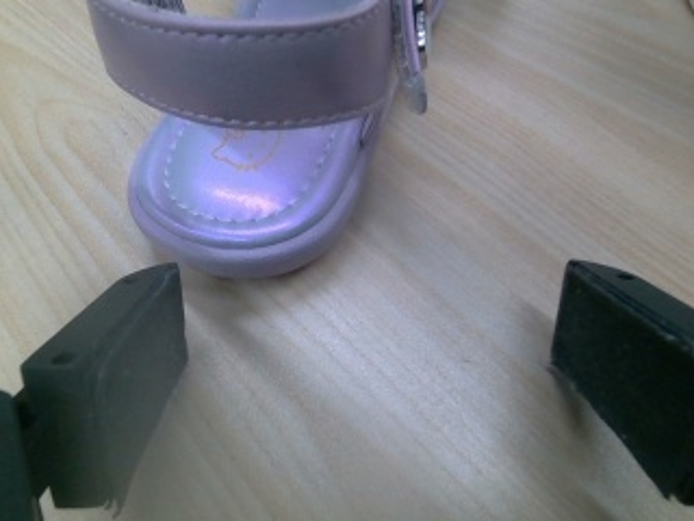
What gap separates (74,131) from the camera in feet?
0.434

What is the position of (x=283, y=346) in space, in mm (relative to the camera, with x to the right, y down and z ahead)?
(-14, 19, 104)

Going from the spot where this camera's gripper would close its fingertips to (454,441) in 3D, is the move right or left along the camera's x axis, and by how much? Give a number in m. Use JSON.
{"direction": "right", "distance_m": 0.017}

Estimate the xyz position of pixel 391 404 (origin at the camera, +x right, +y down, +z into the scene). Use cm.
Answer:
(0.9, 3.0, 9.8)

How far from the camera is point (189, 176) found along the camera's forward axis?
0.105 meters

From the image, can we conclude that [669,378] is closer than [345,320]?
Yes

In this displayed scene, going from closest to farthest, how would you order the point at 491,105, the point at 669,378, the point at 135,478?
the point at 669,378 → the point at 135,478 → the point at 491,105

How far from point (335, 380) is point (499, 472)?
3.7cm

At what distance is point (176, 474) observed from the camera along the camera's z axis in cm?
9.1

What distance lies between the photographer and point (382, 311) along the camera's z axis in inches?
4.26

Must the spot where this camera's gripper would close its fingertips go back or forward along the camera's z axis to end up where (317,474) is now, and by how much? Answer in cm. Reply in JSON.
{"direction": "back", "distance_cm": 2.1}

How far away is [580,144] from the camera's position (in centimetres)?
13.4

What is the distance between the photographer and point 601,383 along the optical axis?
0.078m

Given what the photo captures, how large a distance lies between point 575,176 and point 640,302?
6.6 centimetres

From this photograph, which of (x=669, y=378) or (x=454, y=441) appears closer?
(x=669, y=378)

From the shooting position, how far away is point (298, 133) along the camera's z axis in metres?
0.111

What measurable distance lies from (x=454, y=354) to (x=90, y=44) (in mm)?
149

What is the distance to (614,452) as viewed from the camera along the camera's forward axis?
0.095 m

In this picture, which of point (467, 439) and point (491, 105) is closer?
point (467, 439)

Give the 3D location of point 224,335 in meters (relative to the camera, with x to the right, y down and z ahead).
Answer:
(-0.028, 0.017, 0.105)

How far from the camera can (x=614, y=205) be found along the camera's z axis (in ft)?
0.406

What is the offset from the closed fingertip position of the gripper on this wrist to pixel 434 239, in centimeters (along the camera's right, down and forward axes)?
(1.7, -1.1, 0.5)

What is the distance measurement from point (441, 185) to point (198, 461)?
0.287 ft

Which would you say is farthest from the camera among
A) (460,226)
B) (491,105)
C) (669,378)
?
(491,105)

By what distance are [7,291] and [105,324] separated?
0.061 meters

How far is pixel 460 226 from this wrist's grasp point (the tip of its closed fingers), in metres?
0.029

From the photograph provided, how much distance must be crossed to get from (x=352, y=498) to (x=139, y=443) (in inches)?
1.63
